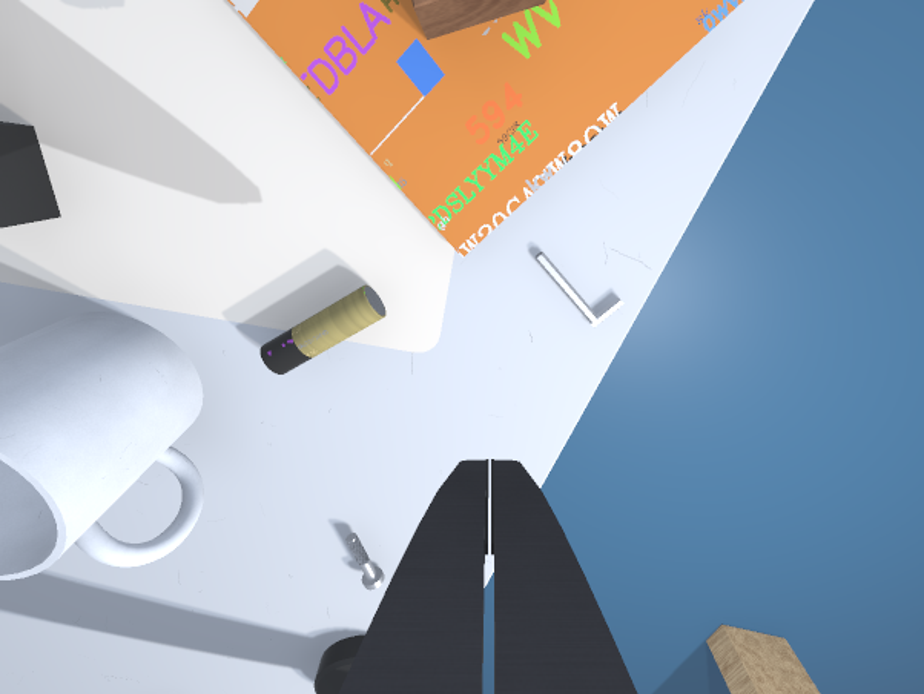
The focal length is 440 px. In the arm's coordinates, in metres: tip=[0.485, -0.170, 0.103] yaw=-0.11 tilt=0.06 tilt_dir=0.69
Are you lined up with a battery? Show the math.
Battery: pixel (323, 330)
Going straight down, the gripper lands at: (482, 336)
Offset right in the image ≈ -0.079 m
Offset up in the image ≈ 0.012 m
Image right, in the arm's axes = (cos(yaw), sin(yaw)) = (cos(-0.11), sin(-0.11)) = (0.994, -0.110)
Image up, in the arm's axes = (-sin(yaw), cos(yaw)) = (0.110, 0.994)
Move = offset right · image right + offset up · image up = -0.079 · (0.994, -0.110) + 0.012 · (0.110, 0.994) = (-0.077, 0.021) m
Goal = tip + move = (0.485, -0.170) + (-0.077, 0.021) = (0.408, -0.149) m
Length of the move = √((-0.077)² + 0.021²) = 0.080 m
Lined up (within 0.02 m)? 0.080 ≥ 0.02, so no
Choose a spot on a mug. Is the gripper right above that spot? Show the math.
Mug: pixel (89, 438)
Going straight down, the gripper lands at: (482, 336)
Offset right in the image ≈ -0.160 m
Offset up in the image ≈ -0.012 m
Image right, in the arm's axes = (cos(yaw), sin(yaw)) = (cos(-0.11), sin(-0.11)) = (0.994, -0.110)
Image up, in the arm's axes = (-sin(yaw), cos(yaw)) = (0.110, 0.994)
Move = offset right · image right + offset up · image up = -0.160 · (0.994, -0.110) + (-0.012) · (0.110, 0.994) = (-0.160, 0.006) m
Goal = tip + move = (0.485, -0.170) + (-0.160, 0.006) = (0.325, -0.164) m
Length of the move = √((-0.160)² + 0.006²) = 0.160 m
Lined up (within 0.02 m)? 0.160 ≥ 0.02, so no
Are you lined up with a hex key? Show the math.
Hex key: pixel (574, 295)
Going straight down, the gripper lands at: (482, 336)
Offset right in the image ≈ 0.048 m
Offset up in the image ≈ 0.024 m
Image right, in the arm's axes = (cos(yaw), sin(yaw)) = (cos(-0.11), sin(-0.11)) = (0.994, -0.110)
Image up, in the arm's axes = (-sin(yaw), cos(yaw)) = (0.110, 0.994)
Move = offset right · image right + offset up · image up = 0.048 · (0.994, -0.110) + 0.024 · (0.110, 0.994) = (0.050, 0.019) m
Goal = tip + move = (0.485, -0.170) + (0.050, 0.019) = (0.535, -0.151) m
Length of the move = √(0.050² + 0.019²) = 0.053 m
Lined up (within 0.02 m)? 0.053 ≥ 0.02, so no
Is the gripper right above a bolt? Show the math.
Bolt: pixel (366, 562)
Going straight down, the gripper lands at: (482, 336)
Offset right in the image ≈ -0.082 m
Offset up in the image ≈ -0.165 m
Image right, in the arm's axes = (cos(yaw), sin(yaw)) = (cos(-0.11), sin(-0.11)) = (0.994, -0.110)
Image up, in the arm's axes = (-sin(yaw), cos(yaw)) = (0.110, 0.994)
Move = offset right · image right + offset up · image up = -0.082 · (0.994, -0.110) + (-0.165) · (0.110, 0.994) = (-0.100, -0.155) m
Goal = tip + move = (0.485, -0.170) + (-0.100, -0.155) = (0.385, -0.325) m
Length of the move = √((-0.100)² + (-0.155)²) = 0.184 m
Lined up (within 0.02 m)? 0.184 ≥ 0.02, so no
